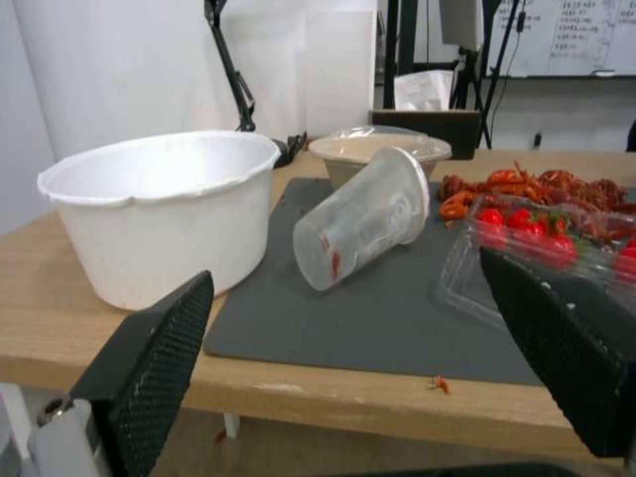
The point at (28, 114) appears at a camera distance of 32.9 in.
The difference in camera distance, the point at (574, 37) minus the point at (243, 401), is 77.4 in.
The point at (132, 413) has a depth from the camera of 2.8 in.
